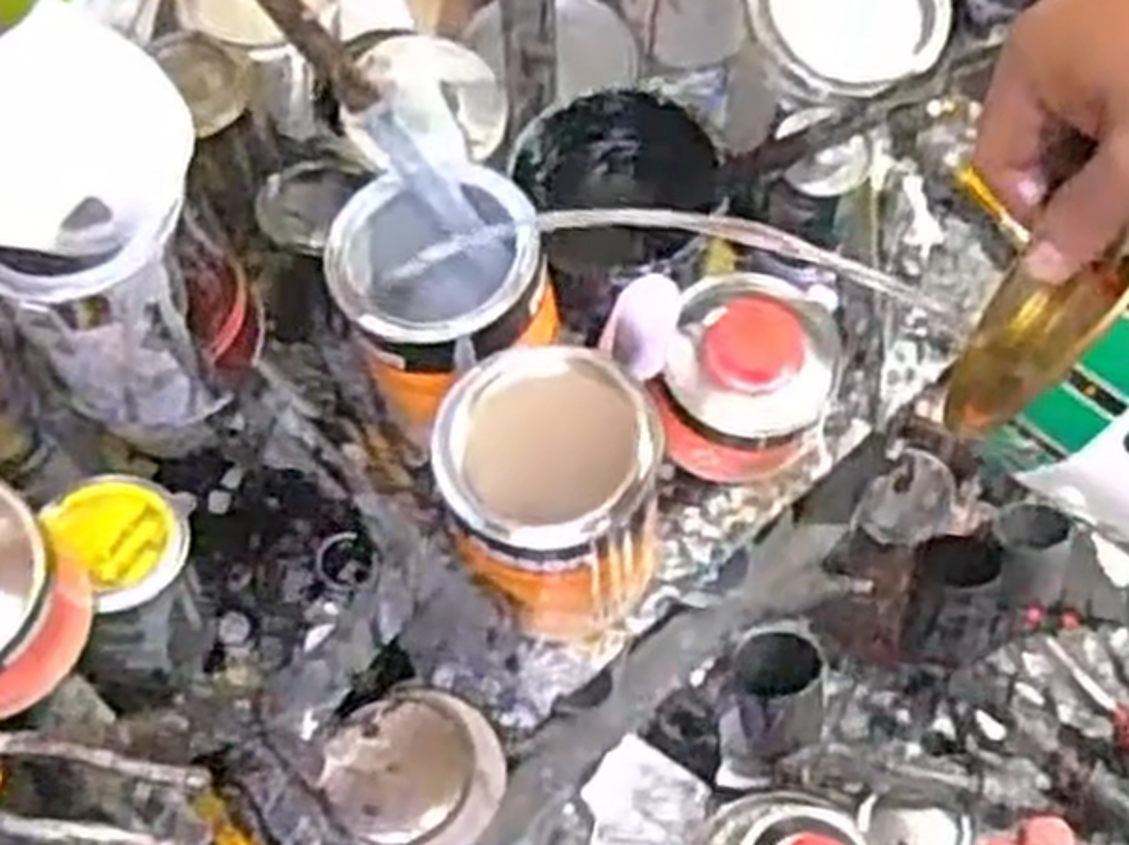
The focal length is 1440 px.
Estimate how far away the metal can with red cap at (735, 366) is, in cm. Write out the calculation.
Edges: (745, 274), (745, 482)
Actual span ≈ 11.8 cm
Span in pixels = 482 − 274 = 208 px
Distance from the camera = focal length × actual span / span in pixels = 1440 × 11.8 / 208 = 81.7 cm
